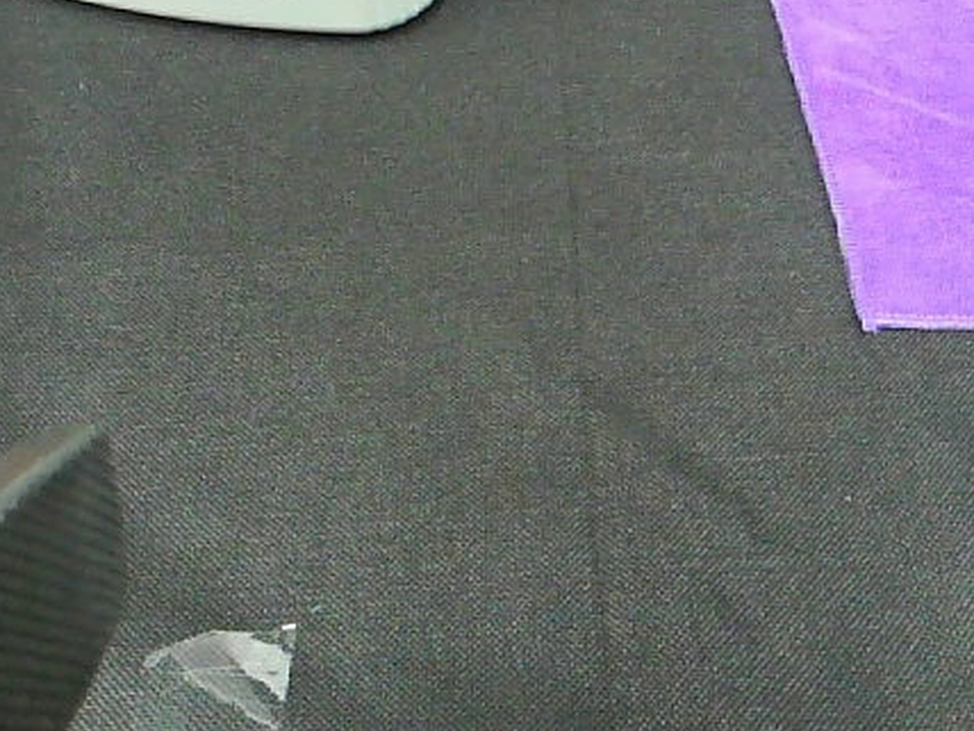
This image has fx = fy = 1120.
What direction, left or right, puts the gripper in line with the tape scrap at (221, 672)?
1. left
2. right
1
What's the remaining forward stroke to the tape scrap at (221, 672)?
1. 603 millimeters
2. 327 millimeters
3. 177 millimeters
3
